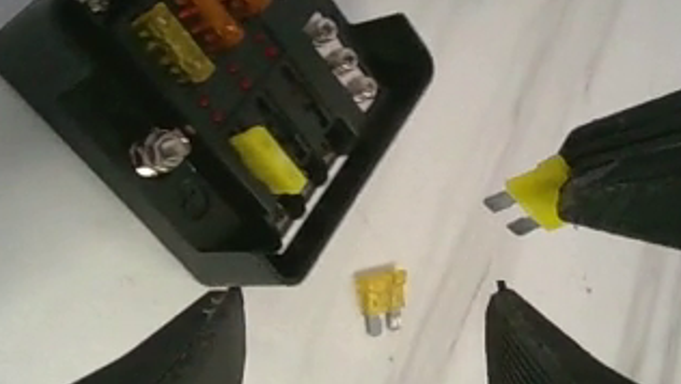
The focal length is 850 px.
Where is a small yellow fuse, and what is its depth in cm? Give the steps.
Pixel: (380, 285)
Edges: (377, 267), (392, 328)
Apparent size = √((392 − 377)² + (328 − 267)²) = 63 px
Actual size ≈ 2.0 cm
Depth = focal length × actual size / apparent size = 850 × 2.0 / 63 = 27.0 cm
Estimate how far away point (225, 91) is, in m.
0.197
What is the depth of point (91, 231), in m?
0.198
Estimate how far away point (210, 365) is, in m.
0.117
